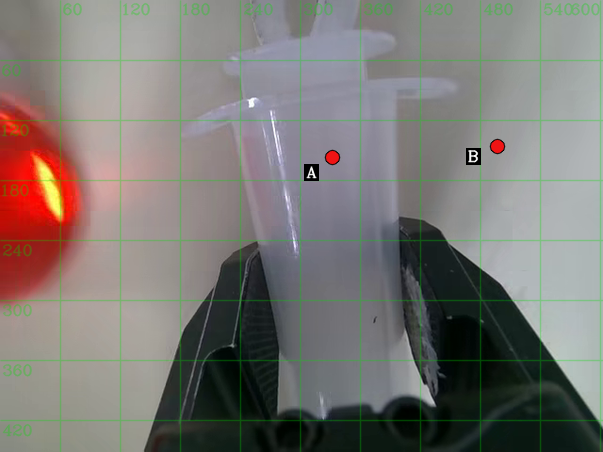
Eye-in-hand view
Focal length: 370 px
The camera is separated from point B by 9.6 centimeters.
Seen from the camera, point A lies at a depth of 7.4 centimeters.
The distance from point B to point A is 5.1 centimeters.
